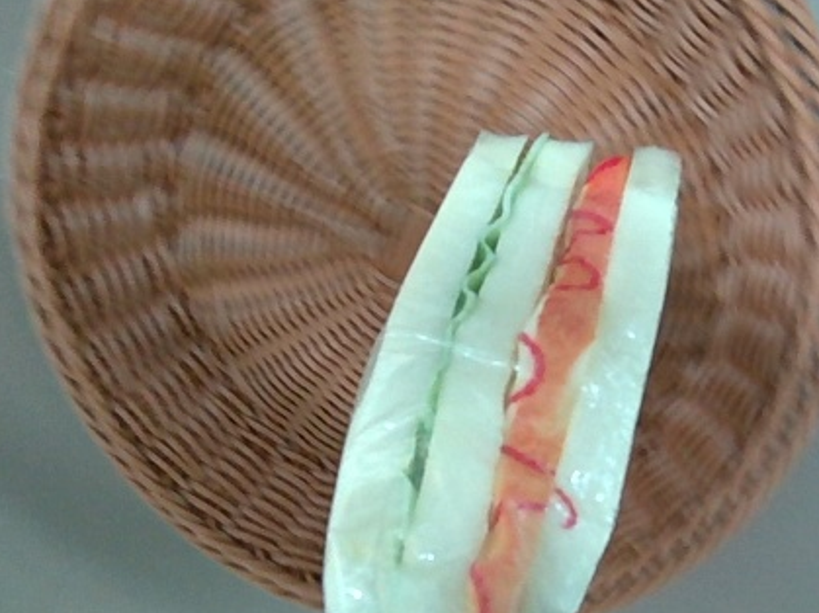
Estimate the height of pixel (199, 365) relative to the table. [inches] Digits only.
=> 0.7
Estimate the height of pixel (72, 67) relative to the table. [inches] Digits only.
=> 2.0
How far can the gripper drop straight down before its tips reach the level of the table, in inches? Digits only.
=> 6.5
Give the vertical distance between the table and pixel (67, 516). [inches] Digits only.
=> 0.0
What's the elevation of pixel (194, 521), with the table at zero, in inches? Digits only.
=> 2.2
